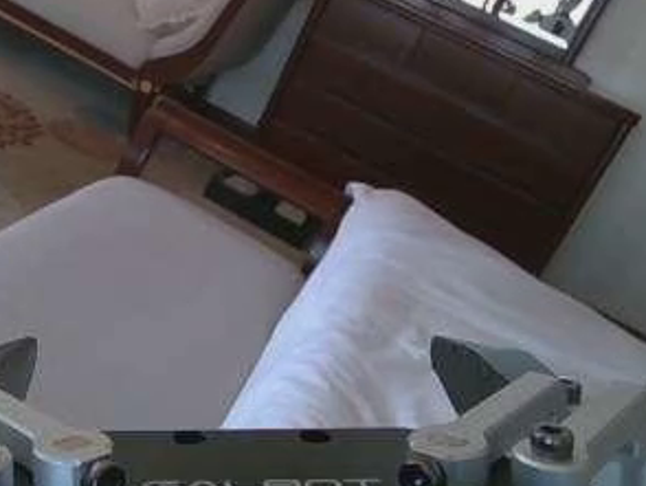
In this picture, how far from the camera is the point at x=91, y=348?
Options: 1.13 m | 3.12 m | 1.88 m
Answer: 1.13 m
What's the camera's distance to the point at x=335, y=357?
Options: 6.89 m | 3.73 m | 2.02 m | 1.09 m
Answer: 1.09 m
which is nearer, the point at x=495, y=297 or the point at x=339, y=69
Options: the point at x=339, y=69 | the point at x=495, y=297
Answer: the point at x=495, y=297
